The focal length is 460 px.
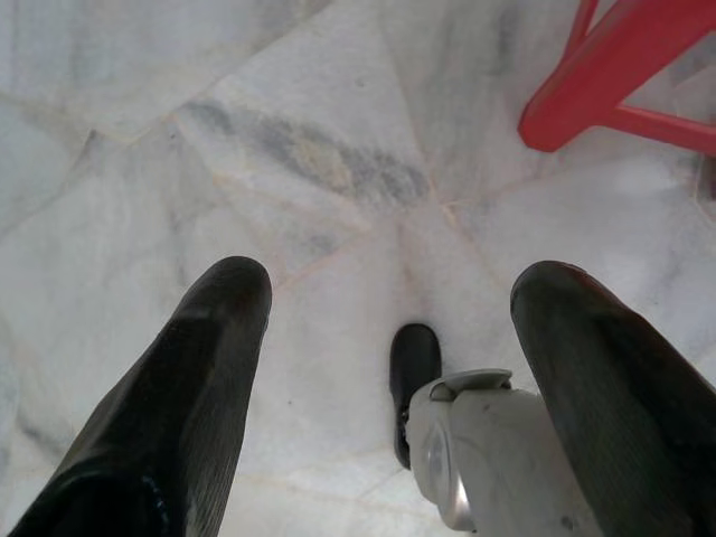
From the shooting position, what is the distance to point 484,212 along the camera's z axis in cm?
65.4

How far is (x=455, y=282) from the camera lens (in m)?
0.649

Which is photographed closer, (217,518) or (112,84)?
(217,518)

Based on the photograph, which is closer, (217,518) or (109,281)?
(217,518)

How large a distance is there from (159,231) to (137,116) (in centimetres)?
18.6

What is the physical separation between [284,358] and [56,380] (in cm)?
35.7

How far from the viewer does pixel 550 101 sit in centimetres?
56.9

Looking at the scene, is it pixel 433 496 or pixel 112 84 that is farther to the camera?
pixel 112 84

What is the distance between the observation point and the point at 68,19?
2.395 feet

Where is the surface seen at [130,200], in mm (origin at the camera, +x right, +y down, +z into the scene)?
(-359, -102, 696)

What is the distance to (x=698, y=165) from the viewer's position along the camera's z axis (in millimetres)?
646

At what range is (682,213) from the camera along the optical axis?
0.644 meters

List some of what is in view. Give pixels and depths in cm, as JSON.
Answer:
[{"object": "floor", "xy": [224, 134], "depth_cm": 69.1}]

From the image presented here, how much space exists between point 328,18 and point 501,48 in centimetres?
26.6

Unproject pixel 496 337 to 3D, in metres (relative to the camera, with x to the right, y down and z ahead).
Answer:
(0.188, 0.100, 0.639)

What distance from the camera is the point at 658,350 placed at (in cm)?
6.6

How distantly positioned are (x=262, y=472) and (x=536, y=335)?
2.119ft

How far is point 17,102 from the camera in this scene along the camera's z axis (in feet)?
2.378
